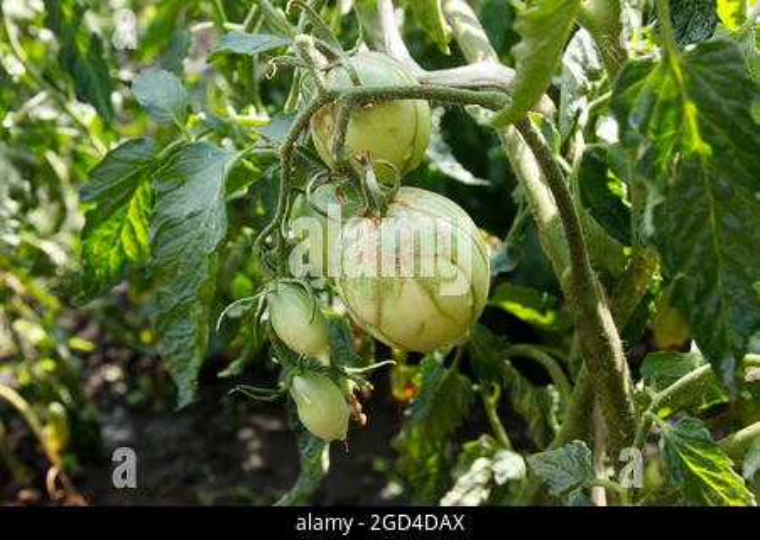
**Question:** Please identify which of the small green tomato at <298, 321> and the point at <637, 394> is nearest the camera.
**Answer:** the small green tomato at <298, 321>

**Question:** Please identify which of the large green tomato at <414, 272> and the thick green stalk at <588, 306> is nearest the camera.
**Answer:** the large green tomato

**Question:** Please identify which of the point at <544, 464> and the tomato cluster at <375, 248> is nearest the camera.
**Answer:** the tomato cluster at <375, 248>

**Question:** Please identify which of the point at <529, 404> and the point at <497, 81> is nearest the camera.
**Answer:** the point at <497, 81>

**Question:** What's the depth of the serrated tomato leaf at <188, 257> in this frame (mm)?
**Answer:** roughly 659 mm

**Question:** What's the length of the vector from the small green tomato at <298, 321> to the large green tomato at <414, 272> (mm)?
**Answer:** roughly 50 mm

